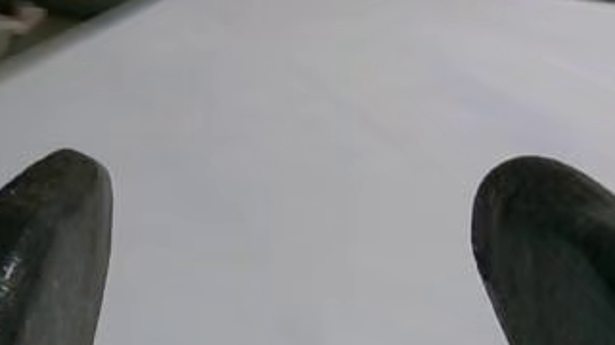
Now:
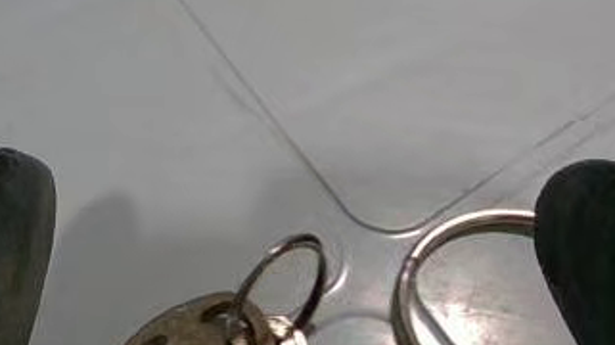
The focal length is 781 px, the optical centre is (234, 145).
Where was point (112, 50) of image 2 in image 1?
[207, 285]
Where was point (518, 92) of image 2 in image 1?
out of view
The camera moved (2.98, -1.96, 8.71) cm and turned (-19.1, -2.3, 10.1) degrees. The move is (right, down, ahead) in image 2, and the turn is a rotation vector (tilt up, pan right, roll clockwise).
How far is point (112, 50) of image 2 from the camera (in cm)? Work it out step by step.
Match in image 1: (207, 285)
Lens distortion: small
Without the rotation = (207, 285) rotated by (19.1, 2.3, -10.1) degrees = (240, 23)
Disparity in x = 240 - 112 = 128 px
Pixels from centre = 240 - 234 = 6 px
Depth = (focal length * move right - pixels from centre * move ahead) / disparity = (781 * 2.98 - 6 * 8.71) / 128 = (2327.38 - 52.26) / 128 = 2275.12 / 128 = 17.8 cm
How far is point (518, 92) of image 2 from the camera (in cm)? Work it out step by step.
Match in image 1: out of view, so can't triangulate
Depth ≈ 15.7 cm
